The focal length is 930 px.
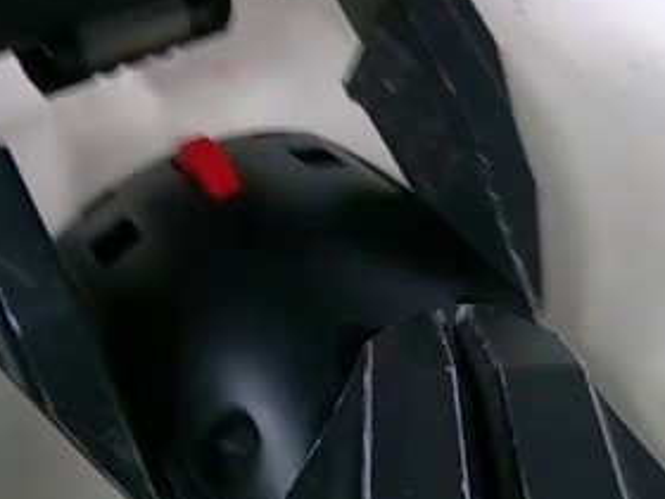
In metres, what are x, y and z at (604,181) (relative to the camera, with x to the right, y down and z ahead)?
(0.049, -0.012, 0.168)

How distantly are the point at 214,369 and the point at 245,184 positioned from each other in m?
0.031

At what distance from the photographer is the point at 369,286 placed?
0.122m

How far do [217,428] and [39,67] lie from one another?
0.243 ft

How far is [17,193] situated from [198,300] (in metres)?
0.026

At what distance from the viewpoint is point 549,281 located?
0.498ft

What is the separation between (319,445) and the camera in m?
0.070

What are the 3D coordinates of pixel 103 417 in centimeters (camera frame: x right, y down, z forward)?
(-2.8, 2.1, 11.5)

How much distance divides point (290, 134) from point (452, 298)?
0.045m

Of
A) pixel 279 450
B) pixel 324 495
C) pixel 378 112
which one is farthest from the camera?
pixel 378 112

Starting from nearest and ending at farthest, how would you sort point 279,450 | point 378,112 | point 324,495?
1. point 324,495
2. point 279,450
3. point 378,112

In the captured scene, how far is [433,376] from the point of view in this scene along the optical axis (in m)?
0.075

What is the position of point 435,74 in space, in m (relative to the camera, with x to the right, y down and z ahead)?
(0.015, -0.025, 0.138)

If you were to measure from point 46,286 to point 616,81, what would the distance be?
123mm

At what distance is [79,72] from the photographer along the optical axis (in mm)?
156

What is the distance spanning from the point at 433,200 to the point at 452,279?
2.0cm

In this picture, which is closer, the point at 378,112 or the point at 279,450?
the point at 279,450

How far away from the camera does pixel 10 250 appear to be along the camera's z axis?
11.7 centimetres

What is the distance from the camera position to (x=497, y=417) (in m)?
0.072

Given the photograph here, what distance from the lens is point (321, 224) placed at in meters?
0.130

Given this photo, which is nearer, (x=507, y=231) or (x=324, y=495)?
(x=324, y=495)

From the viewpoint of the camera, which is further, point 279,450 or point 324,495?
point 279,450

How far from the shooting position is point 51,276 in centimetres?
11.8
